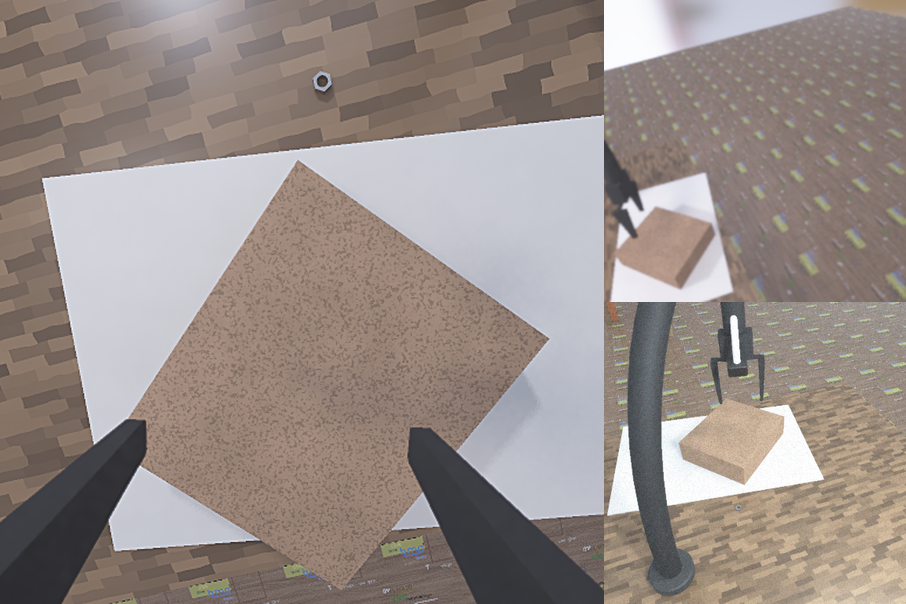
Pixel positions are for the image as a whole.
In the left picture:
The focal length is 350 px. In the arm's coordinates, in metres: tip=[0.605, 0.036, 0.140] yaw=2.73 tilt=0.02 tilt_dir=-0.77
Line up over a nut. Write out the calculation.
Nut: at (322, 76)
Spot straight below the gripper: (284, 346)
Offset right in the image ≈ 0.021 m
Offset up in the image ≈ 0.195 m
Image right, in the arm's axes = (cos(yaw), sin(yaw)) = (cos(2.73), sin(2.73)) = (-0.916, 0.400)
Image up, in the arm's axes = (-sin(yaw), cos(yaw)) = (-0.400, -0.916)
Move = offset right × image right + offset up × image up = 0.021 × (-0.916, 0.400) + 0.195 × (-0.400, -0.916) = (-0.097, -0.170) m
New position = tip + move = (0.605, 0.036) + (-0.097, -0.170) = (0.508, -0.134) m
Length of the move = √((-0.097)² + (-0.170)²) = 0.196 m
Lined up before moving (within 0.02 m)? 0.196 ≥ 0.02, so no
